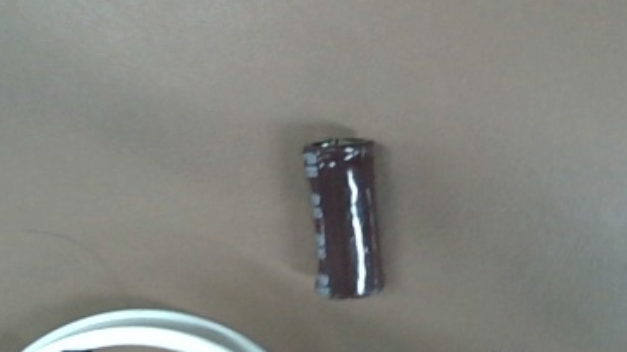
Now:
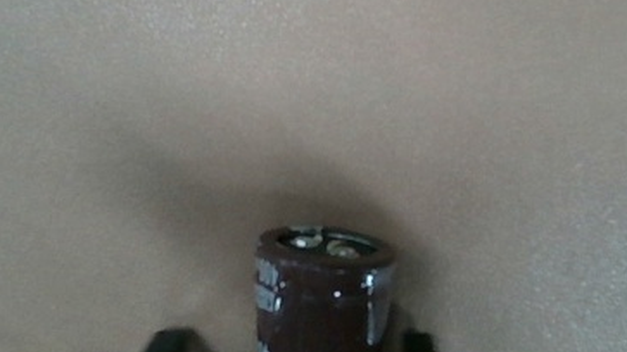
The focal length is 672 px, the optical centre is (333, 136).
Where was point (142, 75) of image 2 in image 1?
[226, 76]
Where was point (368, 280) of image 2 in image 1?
[360, 151]
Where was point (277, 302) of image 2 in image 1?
[317, 172]
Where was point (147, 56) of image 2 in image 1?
[227, 66]
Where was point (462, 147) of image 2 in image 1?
[399, 82]
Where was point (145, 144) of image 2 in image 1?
[234, 112]
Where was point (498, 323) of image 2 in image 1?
[437, 173]
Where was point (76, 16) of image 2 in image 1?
[187, 52]
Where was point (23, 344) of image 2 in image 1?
[187, 232]
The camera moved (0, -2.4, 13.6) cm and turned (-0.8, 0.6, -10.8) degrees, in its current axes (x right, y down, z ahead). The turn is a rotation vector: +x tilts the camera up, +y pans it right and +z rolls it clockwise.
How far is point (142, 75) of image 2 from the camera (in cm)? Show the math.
In image 1: (226, 76)
Lens distortion: small
With the camera's turn undone = (226, 76) rotated by (0.8, -0.6, 10.8) degrees = (233, 47)
Disparity in x = 233 − 142 = 91 px
Pixels from centre = 233 − 333 = -100 px
Depth = (focal length × move right − pixels from centre × move ahead) ÷ disparity = (672 × 0 − (-100) × 13.6) ÷ 91 = (0 − (-1360)) ÷ 91 = 1360 ÷ 91 = 14.9 cm
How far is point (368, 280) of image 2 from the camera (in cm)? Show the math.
In image 1: (360, 151)
Lens distortion: small
With the camera's turn undone = (360, 151) rotated by (0.8, -0.6, 10.8) degrees = (351, 146)
Disparity in y = 146 − 280 = -134 px
Pixels from centre = 146 − 136 = 10 px
Depth = (focal length × move down − pixels from centre × move ahead) ÷ disparity = (672 × (-2.4) − 10 × 13.6) ÷ (-134) = (-1612.8 − 136) ÷ (-134) = -1748.8 ÷ (-134) = 13.1 cm
